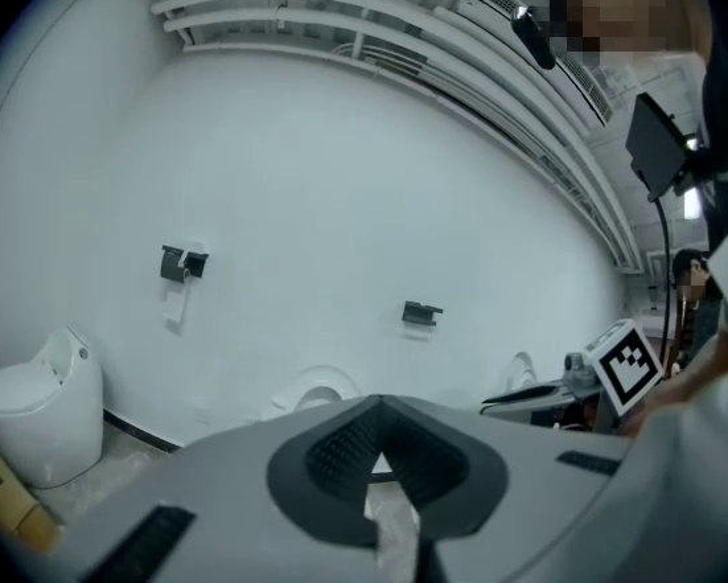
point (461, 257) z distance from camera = 1.073 m
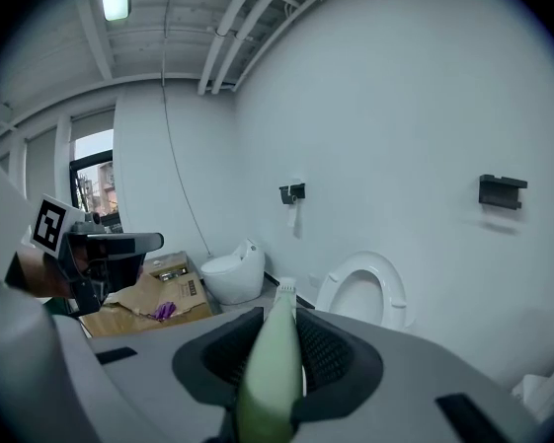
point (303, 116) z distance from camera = 0.948 m
